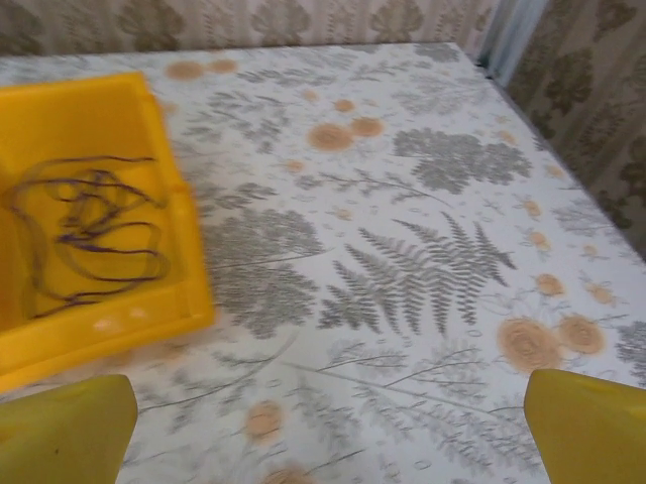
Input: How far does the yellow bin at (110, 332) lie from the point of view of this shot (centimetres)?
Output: 19.9
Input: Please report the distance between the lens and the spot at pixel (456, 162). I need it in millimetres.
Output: 363
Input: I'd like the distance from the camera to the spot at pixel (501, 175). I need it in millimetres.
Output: 358
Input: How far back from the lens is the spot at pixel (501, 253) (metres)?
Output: 0.302
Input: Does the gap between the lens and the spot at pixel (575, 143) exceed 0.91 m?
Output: Nope.
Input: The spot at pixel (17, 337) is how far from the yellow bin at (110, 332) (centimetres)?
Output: 3.9
